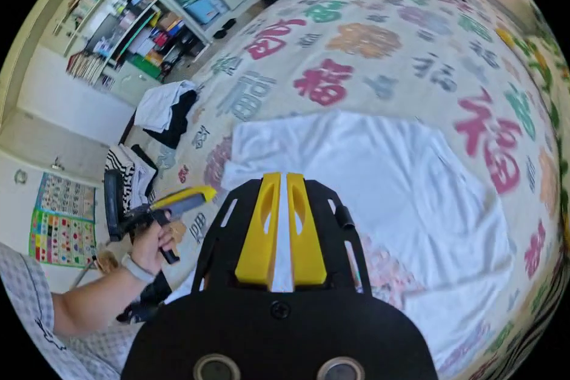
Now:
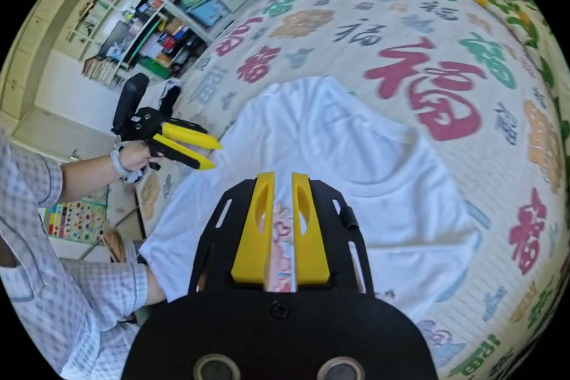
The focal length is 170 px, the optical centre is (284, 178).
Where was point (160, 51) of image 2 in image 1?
[151, 48]
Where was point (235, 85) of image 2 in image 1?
[296, 103]
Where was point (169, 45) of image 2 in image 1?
[161, 42]
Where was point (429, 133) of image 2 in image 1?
[497, 190]
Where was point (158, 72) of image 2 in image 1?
[148, 71]
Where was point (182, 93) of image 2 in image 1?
[201, 100]
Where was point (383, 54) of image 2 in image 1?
[462, 104]
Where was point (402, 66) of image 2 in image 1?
[477, 121]
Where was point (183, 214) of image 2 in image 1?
hidden
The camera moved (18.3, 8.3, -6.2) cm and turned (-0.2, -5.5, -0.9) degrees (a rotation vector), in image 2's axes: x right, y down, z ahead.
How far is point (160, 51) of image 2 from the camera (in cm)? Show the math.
In image 1: (151, 48)
Lens distortion: too large to triangulate
Depth by eye ≈ 144.9 cm
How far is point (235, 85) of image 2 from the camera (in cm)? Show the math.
In image 1: (296, 103)
Lens distortion: too large to triangulate
Depth by eye ≈ 38.1 cm
